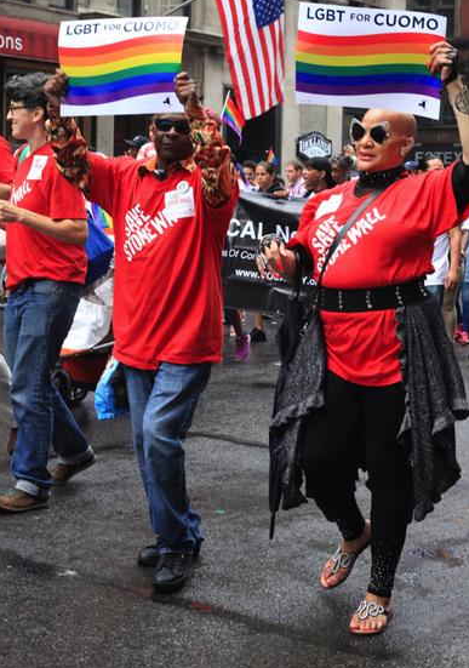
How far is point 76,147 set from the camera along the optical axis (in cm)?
521

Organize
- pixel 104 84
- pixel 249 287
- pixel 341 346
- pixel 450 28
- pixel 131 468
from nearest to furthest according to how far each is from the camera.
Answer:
pixel 341 346 < pixel 104 84 < pixel 131 468 < pixel 249 287 < pixel 450 28

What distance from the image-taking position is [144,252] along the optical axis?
5.08 meters

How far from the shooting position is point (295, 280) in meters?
4.77

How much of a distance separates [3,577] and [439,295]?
25.0ft

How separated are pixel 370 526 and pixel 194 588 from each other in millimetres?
750

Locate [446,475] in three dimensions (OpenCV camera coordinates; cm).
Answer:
(78, 52, 459)

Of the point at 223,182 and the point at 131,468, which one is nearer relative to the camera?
the point at 223,182

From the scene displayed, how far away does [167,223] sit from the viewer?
5.03m

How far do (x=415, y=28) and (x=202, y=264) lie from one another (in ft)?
4.28

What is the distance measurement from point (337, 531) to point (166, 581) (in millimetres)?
1192

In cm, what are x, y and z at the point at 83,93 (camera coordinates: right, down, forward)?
(-66, -105, 548)

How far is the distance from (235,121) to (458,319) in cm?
699

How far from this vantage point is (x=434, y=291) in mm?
12073

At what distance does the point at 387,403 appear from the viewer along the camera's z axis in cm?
454

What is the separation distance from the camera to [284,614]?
4746 mm

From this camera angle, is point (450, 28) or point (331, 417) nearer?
point (331, 417)

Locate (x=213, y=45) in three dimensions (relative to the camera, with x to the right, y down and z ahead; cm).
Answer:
(-56, -784, 3403)

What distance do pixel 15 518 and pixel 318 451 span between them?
2001 millimetres

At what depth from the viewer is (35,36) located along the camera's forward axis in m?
27.1

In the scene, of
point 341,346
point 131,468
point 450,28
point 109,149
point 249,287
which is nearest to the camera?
point 341,346

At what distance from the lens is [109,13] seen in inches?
1193

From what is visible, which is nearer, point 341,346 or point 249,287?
point 341,346
